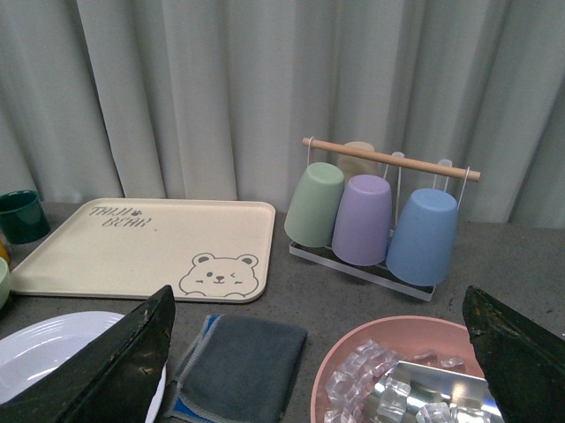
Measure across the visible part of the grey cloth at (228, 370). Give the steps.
Real size ~ 12.5 cm
Edge pixels: (182, 361), (292, 383)
Size in the image = sqrt((292 - 182)**2 + (383 - 361)**2) = 112 px
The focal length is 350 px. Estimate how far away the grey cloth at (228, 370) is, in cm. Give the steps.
Depth = focal length * real size / size in the image = 350 * 12.5 / 112 = 39.1 cm
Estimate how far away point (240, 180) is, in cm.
69.5
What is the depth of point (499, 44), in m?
0.562
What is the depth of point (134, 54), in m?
0.561
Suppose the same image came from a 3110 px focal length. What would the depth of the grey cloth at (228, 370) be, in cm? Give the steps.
Depth = focal length * real size / size in the image = 3110 * 12.5 / 112 = 347.1 cm
